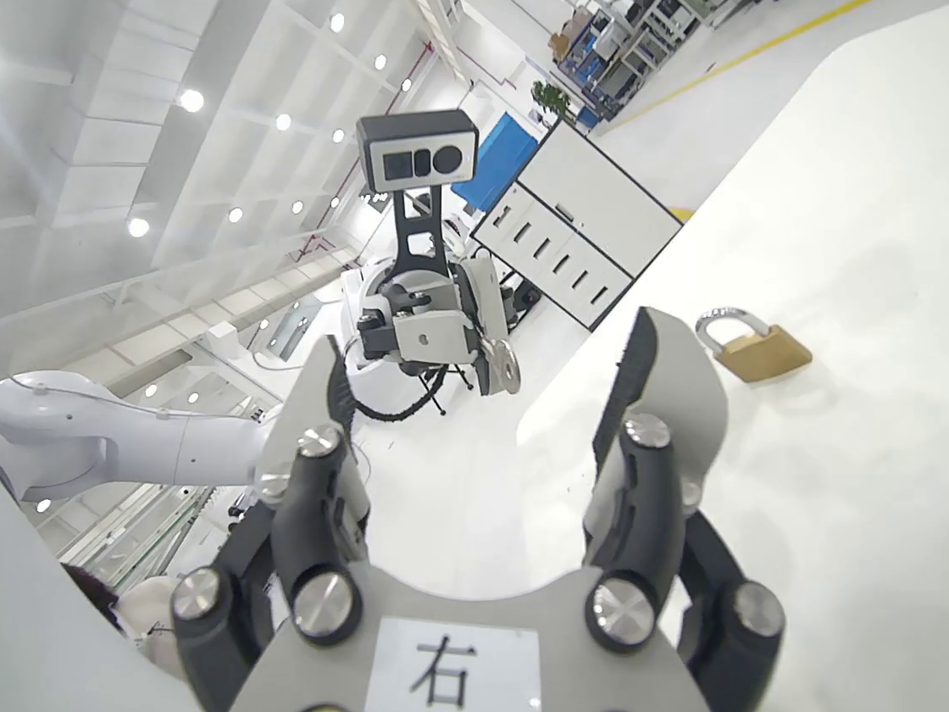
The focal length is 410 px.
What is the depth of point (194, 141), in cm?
366.3
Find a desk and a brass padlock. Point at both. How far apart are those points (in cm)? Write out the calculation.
Desk: at (858, 226), depth ~ 26.0 cm
Brass padlock: at (761, 350), depth ~ 24.6 cm
Difference across the image ~ 11.6 cm
Depth difference = 26.0 - 24.6 = 1.4 cm
Distance = sqrt(difference across the image**2 + depth difference**2) = sqrt(11.6**2 + 1.4**2) = 11.7 cm
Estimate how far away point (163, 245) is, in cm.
406.6
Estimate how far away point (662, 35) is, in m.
4.595
